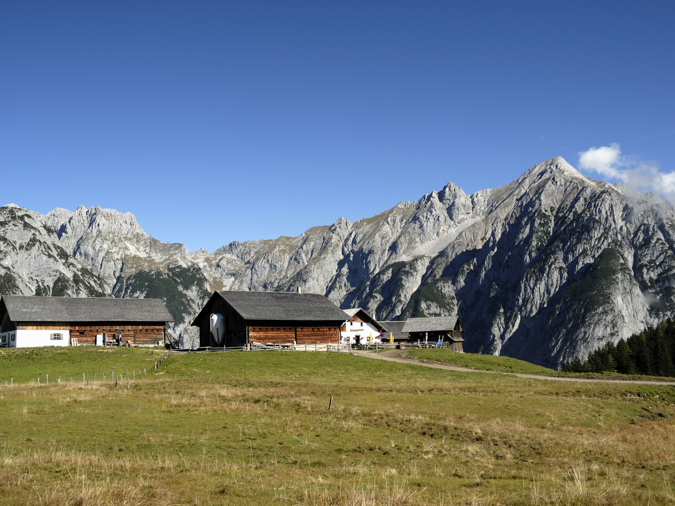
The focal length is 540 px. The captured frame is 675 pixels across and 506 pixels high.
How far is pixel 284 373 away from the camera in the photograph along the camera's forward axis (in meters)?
52.5

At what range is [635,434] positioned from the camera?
27.9 meters

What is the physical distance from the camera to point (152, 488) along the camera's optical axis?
47.3 feet

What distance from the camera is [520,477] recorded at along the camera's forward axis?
1771 centimetres

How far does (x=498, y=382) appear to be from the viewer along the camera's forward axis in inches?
1923

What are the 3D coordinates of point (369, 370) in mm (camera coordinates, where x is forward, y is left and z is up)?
(57510, -3482, -12634)

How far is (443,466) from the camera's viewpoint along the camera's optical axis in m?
19.3

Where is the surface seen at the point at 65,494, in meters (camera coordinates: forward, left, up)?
(13.37, 6.73, -6.00)

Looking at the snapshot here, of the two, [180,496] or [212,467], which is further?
[212,467]

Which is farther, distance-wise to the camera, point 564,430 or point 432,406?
point 432,406

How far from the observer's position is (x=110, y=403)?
108 feet

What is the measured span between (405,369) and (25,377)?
121 feet

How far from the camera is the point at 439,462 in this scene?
20.0 m

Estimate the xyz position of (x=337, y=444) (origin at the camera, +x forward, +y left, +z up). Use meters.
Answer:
(22.90, -0.02, -8.21)

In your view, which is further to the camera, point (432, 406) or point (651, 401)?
point (651, 401)

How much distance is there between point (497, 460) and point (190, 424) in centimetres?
1458

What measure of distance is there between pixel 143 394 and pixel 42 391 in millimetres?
7031

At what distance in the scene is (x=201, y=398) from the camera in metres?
34.8

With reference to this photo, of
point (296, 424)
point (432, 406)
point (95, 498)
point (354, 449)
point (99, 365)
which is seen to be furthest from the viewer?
point (99, 365)

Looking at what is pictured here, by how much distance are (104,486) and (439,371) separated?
46544 millimetres

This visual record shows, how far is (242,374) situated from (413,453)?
1280 inches

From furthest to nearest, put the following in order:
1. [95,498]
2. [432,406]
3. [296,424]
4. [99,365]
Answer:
[99,365]
[432,406]
[296,424]
[95,498]

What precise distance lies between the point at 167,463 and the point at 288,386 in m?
25.1
